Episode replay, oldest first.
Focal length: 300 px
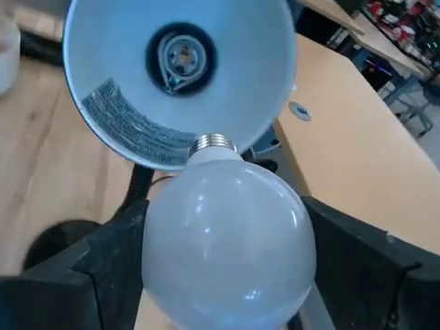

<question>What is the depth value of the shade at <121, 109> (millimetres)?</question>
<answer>~200 millimetres</answer>
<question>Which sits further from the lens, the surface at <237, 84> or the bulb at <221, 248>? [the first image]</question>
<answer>the surface at <237, 84></answer>
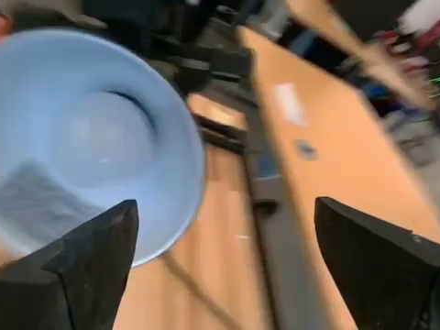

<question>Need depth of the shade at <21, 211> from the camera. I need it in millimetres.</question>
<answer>~166 millimetres</answer>
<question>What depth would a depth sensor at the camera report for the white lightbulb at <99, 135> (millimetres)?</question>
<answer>~173 millimetres</answer>
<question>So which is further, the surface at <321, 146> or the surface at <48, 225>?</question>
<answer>the surface at <321, 146></answer>
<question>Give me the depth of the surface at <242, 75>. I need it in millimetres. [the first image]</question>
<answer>~224 millimetres</answer>
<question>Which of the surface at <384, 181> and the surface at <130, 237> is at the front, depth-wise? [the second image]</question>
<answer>the surface at <130, 237></answer>
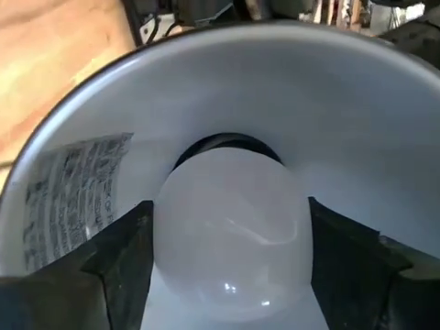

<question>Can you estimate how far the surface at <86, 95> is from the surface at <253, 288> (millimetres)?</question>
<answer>~76 millimetres</answer>
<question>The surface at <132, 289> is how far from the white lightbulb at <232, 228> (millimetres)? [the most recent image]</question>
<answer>~34 millimetres</answer>
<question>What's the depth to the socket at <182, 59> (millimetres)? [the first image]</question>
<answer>~227 millimetres</answer>
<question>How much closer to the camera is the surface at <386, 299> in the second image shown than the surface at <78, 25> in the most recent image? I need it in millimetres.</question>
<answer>325 millimetres</answer>
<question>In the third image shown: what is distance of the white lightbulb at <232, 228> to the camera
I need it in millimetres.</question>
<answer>~92 millimetres</answer>
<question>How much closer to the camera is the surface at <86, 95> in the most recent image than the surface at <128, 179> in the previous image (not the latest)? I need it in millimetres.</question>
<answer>95 millimetres</answer>
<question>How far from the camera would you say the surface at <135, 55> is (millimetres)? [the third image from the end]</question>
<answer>~212 millimetres</answer>
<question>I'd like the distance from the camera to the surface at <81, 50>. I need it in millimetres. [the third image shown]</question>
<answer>~410 millimetres</answer>
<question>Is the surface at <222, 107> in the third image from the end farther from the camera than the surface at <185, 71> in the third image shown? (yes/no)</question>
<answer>yes</answer>
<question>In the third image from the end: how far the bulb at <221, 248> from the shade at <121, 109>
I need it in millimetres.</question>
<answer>~149 millimetres</answer>
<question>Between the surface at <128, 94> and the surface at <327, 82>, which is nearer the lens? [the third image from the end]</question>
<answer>the surface at <128, 94></answer>
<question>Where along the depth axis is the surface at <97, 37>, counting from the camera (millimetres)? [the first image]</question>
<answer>~185 millimetres</answer>
